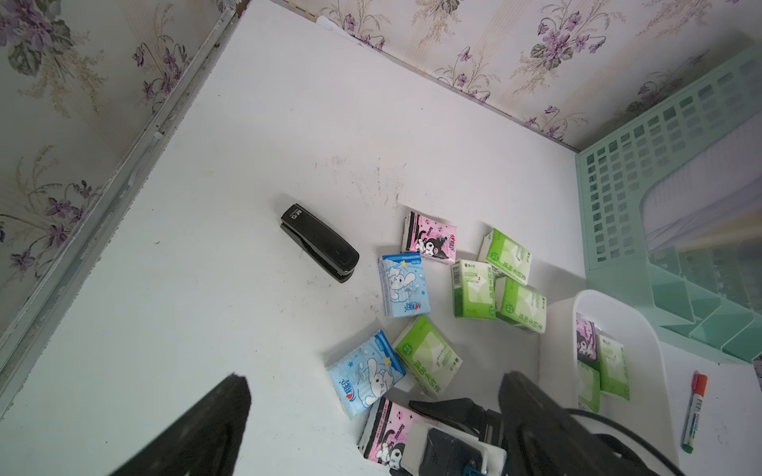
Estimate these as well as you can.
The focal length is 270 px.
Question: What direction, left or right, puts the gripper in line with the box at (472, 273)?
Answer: right

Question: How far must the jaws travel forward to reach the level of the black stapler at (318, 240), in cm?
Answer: about 20.8 cm

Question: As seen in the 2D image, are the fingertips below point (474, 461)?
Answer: no

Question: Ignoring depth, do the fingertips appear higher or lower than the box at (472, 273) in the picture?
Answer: lower

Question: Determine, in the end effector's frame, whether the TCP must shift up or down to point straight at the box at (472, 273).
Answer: down

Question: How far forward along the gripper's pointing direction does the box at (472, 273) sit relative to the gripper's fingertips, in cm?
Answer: about 24.3 cm

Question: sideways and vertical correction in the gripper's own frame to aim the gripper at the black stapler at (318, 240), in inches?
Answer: left 2.6 in, then down 2.2 in

